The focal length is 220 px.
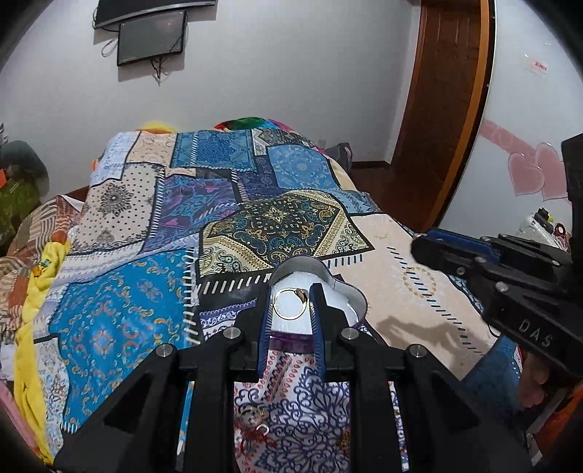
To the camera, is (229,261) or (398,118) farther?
(398,118)

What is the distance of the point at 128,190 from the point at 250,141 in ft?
1.365

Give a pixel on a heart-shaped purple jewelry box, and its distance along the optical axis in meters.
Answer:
(352, 301), 0.204 meters

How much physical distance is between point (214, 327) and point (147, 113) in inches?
54.21

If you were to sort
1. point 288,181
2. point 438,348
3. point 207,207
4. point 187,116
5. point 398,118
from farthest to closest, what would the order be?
point 398,118, point 187,116, point 288,181, point 207,207, point 438,348

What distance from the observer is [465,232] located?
95.0cm

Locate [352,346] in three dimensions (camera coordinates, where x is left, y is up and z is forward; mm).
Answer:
(-22, -40, 71)

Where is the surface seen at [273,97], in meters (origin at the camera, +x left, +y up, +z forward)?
(0.127, 0.920, 1.298)

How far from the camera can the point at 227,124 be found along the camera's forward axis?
27.99 inches

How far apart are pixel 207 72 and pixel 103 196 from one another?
105.6 centimetres

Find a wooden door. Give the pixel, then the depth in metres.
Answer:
(437, 109), 1.373 metres

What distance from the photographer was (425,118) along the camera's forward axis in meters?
1.520

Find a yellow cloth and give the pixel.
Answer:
(32,290)

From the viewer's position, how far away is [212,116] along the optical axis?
1209 millimetres

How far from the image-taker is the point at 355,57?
1.277m

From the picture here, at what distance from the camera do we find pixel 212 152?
0.627 m

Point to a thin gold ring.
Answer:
(288, 317)

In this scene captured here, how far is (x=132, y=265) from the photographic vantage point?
0.244 metres

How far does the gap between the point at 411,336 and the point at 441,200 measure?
1156mm

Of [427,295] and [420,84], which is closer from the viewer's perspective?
[427,295]

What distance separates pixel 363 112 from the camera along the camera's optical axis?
1665 mm
